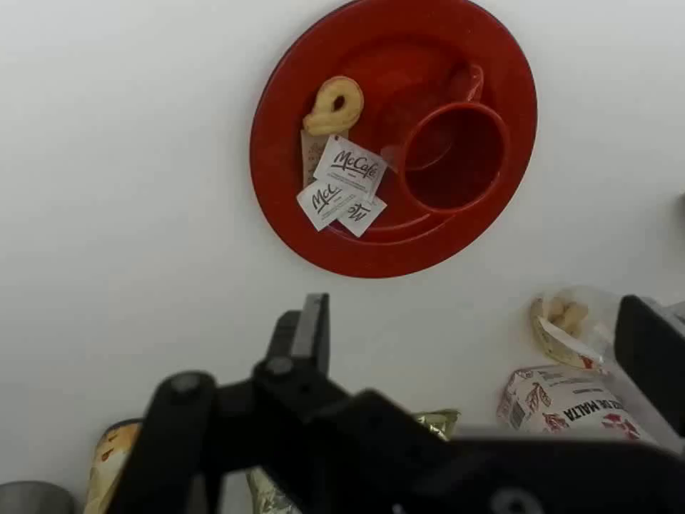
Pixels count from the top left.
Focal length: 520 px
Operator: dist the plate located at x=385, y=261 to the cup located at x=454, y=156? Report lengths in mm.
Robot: about 125 mm
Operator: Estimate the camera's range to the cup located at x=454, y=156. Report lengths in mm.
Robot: about 470 mm
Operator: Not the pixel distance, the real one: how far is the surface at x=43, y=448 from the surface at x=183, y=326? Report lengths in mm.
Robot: about 209 mm
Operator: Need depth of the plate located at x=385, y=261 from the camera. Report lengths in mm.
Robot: about 527 mm
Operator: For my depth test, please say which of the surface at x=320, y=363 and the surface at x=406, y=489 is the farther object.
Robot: the surface at x=320, y=363
